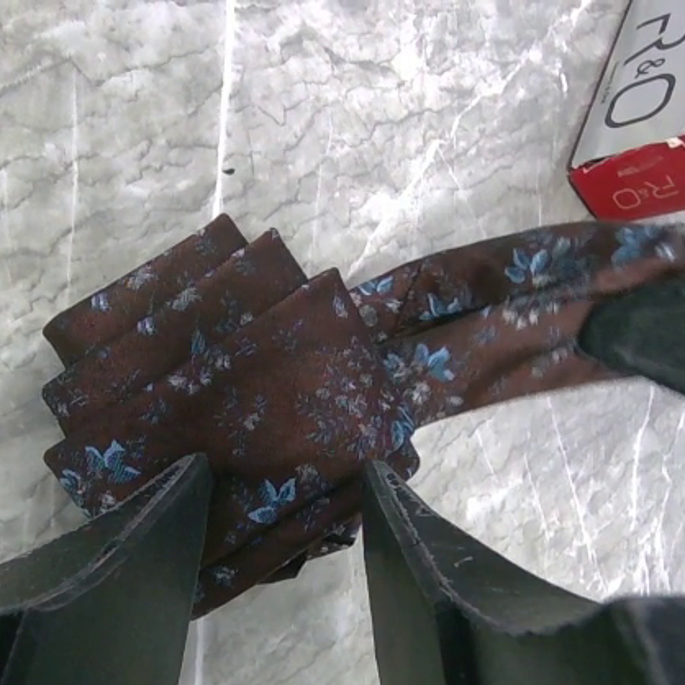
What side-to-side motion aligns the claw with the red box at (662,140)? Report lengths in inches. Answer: 5.4 inches to the right.
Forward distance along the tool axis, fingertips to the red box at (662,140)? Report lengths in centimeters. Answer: 14.5 centimeters.
